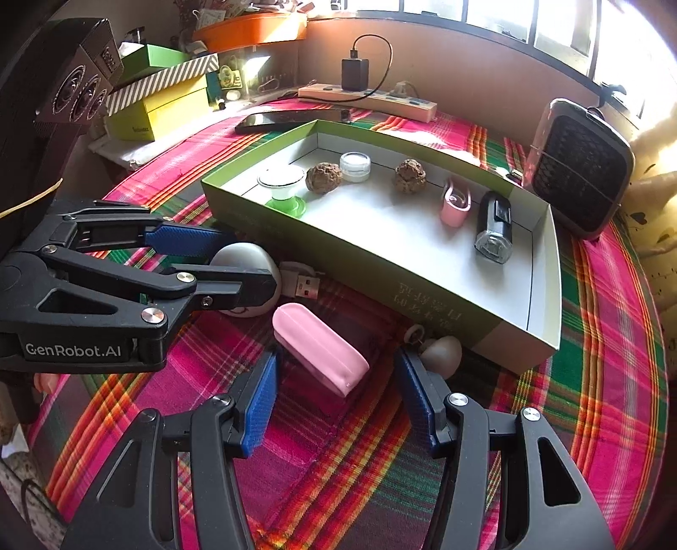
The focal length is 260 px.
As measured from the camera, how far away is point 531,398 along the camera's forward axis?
0.352 feet

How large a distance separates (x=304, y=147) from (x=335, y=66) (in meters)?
0.453

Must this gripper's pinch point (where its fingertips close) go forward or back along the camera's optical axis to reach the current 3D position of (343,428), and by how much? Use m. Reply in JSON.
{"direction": "back", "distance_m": 0.023}

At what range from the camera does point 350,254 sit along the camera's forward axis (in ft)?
0.412

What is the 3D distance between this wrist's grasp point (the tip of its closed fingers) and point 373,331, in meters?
0.022

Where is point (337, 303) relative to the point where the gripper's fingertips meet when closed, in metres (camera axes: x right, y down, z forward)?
(-0.001, -0.026, 0.016)

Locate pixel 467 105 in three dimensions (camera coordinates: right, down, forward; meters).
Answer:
(0.268, -0.365, 0.390)

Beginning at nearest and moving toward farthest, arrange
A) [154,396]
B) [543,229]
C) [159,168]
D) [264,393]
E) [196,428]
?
1. [196,428]
2. [264,393]
3. [154,396]
4. [543,229]
5. [159,168]

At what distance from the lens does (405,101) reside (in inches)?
13.48

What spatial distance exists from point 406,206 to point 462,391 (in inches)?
5.63

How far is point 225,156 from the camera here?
0.262 metres

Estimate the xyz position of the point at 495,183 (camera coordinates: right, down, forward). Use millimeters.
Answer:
(136, -86, 180)

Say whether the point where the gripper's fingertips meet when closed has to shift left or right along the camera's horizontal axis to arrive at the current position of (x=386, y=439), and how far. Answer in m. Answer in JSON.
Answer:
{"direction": "right", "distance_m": 0.022}

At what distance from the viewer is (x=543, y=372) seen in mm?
115

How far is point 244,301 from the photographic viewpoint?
116 millimetres

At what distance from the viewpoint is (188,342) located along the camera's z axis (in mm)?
129

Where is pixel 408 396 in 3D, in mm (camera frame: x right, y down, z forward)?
(29, 45, 95)

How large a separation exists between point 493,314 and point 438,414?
54 mm

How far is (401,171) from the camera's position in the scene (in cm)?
18.9

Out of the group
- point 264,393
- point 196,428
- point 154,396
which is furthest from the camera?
point 154,396

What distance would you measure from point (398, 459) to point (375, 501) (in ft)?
0.076

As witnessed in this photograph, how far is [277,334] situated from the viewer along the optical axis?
0.367 feet

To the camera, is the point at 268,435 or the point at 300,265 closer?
the point at 268,435

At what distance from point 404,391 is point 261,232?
12.4 centimetres

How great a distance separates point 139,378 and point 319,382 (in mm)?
107

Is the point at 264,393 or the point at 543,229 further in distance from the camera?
the point at 543,229
